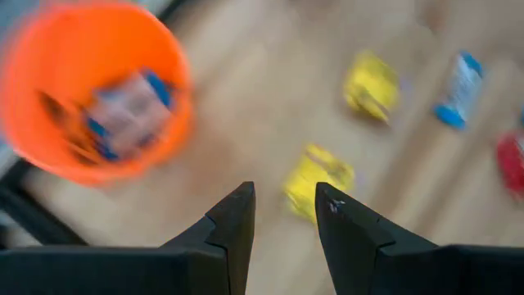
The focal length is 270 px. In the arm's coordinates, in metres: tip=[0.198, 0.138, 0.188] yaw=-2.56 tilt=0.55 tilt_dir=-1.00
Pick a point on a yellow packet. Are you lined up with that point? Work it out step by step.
Yellow packet: pixel (319, 169)
Spot straight below the gripper: (272, 202)
Offset right in the image ≈ 0.056 m
Offset up in the image ≈ 0.038 m
Image right, in the arm's axes = (cos(yaw), sin(yaw)) = (cos(-2.56), sin(-2.56)) = (-0.836, -0.549)
Image up, in the arm's axes = (-sin(yaw), cos(yaw)) = (0.549, -0.836)
Move = offset right · image right + offset up · image up = 0.056 · (-0.836, -0.549) + 0.038 · (0.549, -0.836) = (-0.026, -0.063) m
Target = tip + move = (0.198, 0.138) + (-0.026, -0.063) = (0.172, 0.075) m
Length of the move = √((-0.026)² + (-0.063)²) = 0.068 m
Lined up (within 0.02 m)? 0.068 ≥ 0.02, so no
